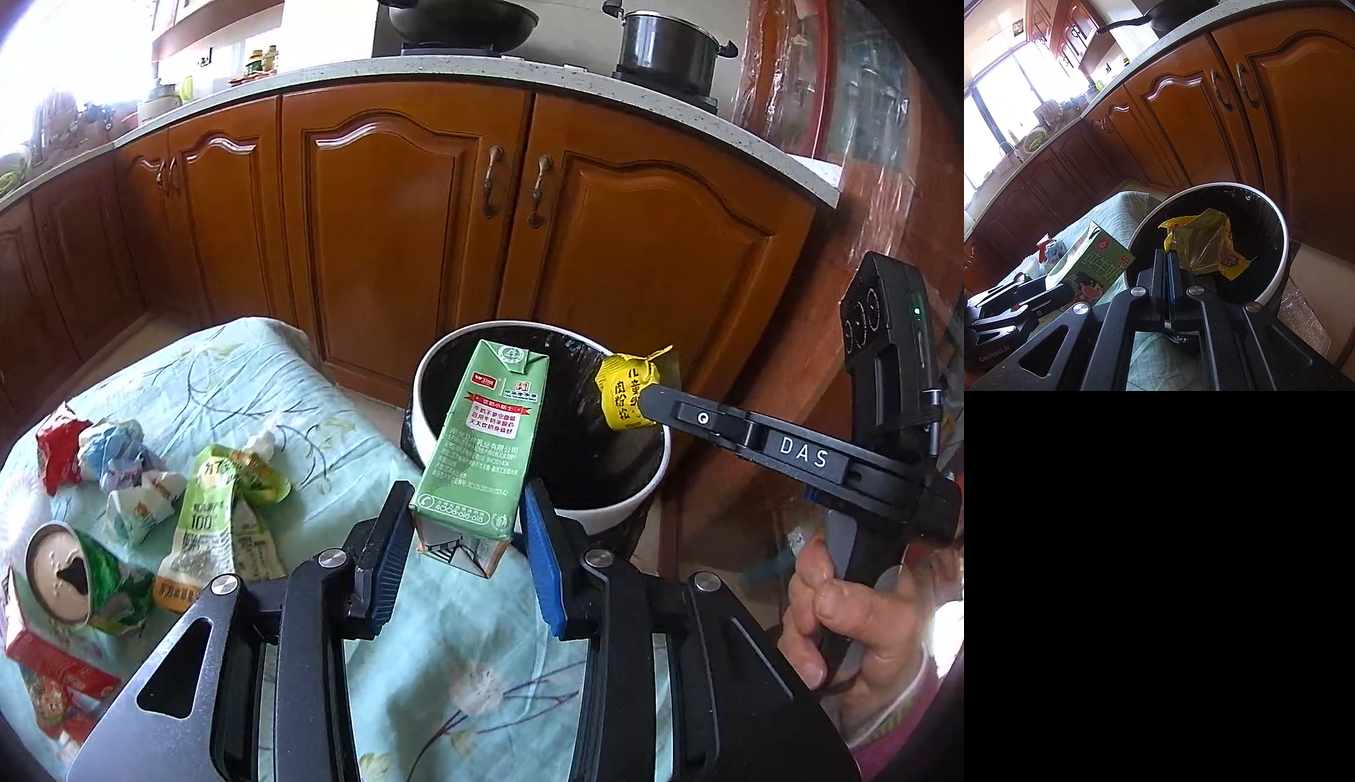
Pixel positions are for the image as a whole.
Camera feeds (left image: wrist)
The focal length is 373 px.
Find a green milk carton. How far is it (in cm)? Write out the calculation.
Pixel: (482, 446)
Edges: (436, 446), (527, 468)
Apparent size = √((527 − 436)² + (468 − 446)²) = 94 px
True size ≈ 3.1 cm
Depth = focal length × true size / apparent size = 373 × 3.1 / 94 = 12.3 cm
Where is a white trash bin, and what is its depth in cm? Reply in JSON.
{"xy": [608, 511], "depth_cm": 19.7}
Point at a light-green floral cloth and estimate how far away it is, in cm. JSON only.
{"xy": [337, 409], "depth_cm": 26.9}
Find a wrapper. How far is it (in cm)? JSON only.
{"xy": [624, 392], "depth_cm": 19.7}
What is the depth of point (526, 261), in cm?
53.8
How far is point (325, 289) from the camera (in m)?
0.702
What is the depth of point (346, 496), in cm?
21.5
